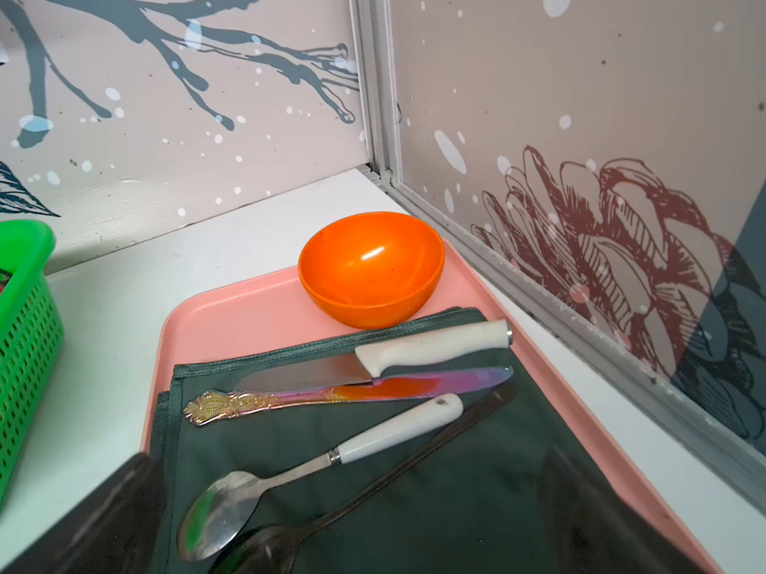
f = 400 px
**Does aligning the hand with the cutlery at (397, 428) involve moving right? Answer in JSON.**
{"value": true}

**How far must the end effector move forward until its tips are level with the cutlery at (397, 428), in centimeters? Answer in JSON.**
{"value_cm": 10.6}

